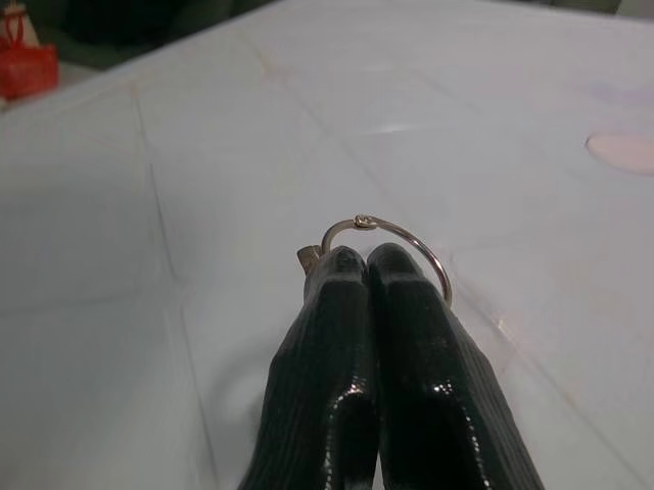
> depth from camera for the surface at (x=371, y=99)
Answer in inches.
11.6 inches
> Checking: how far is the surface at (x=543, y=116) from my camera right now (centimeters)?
27.9 centimeters
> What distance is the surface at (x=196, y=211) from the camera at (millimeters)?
196 millimeters
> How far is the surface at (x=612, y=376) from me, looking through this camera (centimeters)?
13.4 centimeters
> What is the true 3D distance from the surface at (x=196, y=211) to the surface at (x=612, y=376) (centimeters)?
17.6 centimeters
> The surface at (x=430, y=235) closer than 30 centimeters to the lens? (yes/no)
Yes
